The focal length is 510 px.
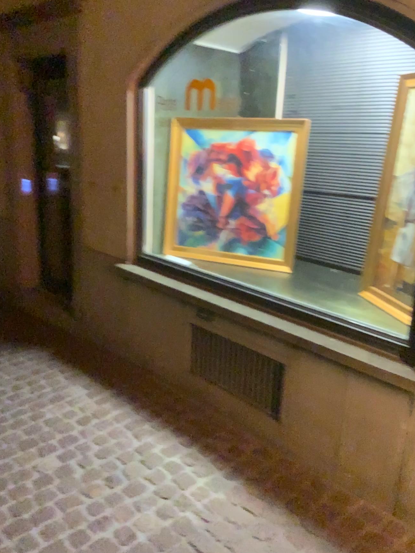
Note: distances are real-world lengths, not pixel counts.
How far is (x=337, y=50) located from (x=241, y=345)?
1868 millimetres

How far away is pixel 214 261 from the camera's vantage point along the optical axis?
132 inches

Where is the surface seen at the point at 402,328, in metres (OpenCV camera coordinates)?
(0.87, 0.23, 2.32)

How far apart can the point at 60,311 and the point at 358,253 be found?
2487 millimetres

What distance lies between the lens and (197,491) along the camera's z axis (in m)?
2.28

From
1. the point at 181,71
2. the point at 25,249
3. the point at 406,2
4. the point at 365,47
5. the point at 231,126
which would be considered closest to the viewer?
the point at 406,2

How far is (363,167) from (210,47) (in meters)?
1.27

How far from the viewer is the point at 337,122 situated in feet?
10.3

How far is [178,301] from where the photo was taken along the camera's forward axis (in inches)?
118

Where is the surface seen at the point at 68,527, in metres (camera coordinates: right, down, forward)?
(-0.55, 1.00, 2.08)

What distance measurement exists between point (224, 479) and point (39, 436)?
995 mm

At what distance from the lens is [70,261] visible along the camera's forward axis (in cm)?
469

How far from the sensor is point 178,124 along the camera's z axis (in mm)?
2937

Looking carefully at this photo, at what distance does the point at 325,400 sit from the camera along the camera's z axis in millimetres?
2330

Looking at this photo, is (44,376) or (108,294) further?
(108,294)

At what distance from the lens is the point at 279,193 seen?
312 centimetres

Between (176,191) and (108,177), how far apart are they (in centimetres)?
45

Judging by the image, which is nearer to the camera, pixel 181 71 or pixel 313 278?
pixel 313 278

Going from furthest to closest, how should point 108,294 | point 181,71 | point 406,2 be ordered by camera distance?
point 108,294 → point 181,71 → point 406,2

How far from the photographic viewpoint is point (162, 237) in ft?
11.5

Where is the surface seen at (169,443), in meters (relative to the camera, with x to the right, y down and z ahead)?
(-0.19, 0.84, 2.62)

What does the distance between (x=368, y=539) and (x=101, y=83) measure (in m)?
2.90

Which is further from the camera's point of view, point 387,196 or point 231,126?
point 231,126
